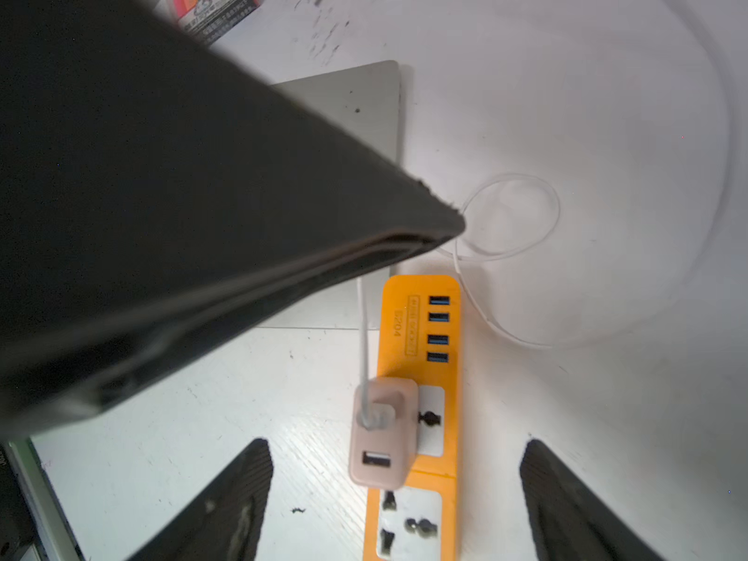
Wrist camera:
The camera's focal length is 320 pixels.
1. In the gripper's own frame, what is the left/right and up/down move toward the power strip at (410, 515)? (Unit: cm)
Shift 1.2 centimeters to the right and 9.3 centimeters down.
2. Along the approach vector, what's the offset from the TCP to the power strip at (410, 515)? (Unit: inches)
The power strip at (410, 515): 1.4 inches.
